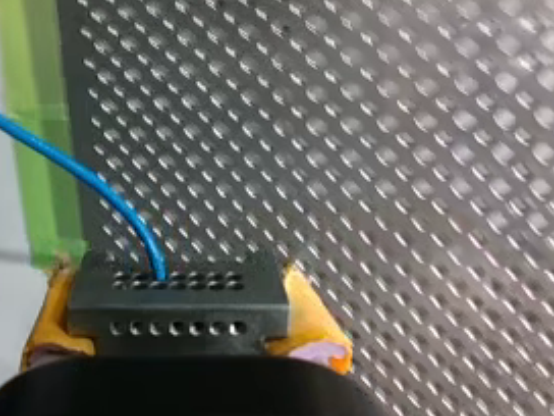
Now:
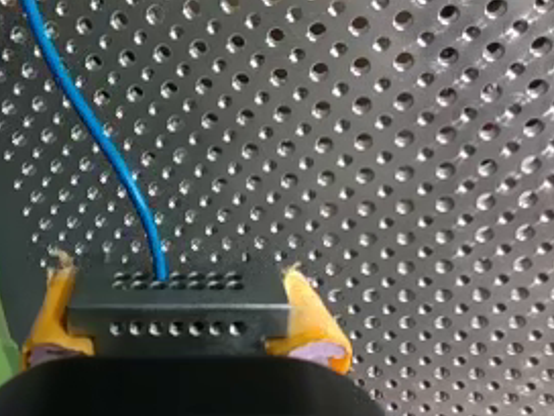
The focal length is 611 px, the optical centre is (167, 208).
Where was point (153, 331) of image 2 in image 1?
moved
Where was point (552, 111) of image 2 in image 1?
out of view
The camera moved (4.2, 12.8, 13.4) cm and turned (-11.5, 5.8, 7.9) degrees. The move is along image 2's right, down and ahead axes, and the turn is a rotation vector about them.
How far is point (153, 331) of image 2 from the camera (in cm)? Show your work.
In image 1: it moved, so can't triangulate
Estimated depth ≈ 10.8 cm
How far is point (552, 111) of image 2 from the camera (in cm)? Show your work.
In image 1: out of view, so can't triangulate
Estimated depth ≈ 29.9 cm
